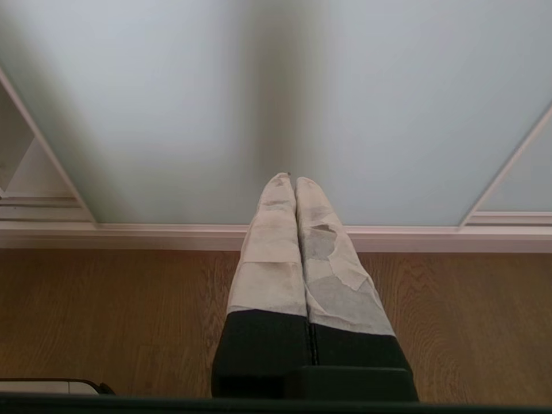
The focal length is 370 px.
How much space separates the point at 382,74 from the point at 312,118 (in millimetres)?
123

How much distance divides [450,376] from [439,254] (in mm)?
290

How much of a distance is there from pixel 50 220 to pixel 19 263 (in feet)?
0.43

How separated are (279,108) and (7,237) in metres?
0.72

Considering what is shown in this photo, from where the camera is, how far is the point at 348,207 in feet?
2.64

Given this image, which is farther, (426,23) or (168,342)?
(168,342)

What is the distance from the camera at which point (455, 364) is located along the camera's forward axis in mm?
790

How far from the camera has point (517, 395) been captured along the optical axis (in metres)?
0.77

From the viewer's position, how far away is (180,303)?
81.1 cm

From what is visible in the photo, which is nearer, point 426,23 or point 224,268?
point 426,23

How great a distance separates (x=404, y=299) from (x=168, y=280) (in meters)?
0.54

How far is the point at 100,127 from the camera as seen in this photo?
60.0 centimetres

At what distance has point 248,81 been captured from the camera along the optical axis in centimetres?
54.3

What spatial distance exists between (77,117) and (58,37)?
0.447 ft

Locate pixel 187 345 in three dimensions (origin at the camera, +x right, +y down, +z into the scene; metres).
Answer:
(-0.183, 0.288, 0.759)

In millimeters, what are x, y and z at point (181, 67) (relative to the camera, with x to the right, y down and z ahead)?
(-134, -197, 519)

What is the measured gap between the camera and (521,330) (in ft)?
2.81

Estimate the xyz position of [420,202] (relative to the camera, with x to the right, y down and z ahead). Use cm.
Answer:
(31.0, -0.9, 81.1)

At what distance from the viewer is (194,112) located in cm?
58.6

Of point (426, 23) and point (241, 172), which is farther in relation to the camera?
point (241, 172)

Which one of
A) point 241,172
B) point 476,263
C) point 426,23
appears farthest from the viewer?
point 476,263

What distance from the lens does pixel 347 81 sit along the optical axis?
0.55 meters

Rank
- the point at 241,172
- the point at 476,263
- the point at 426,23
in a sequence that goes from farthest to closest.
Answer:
the point at 476,263
the point at 241,172
the point at 426,23
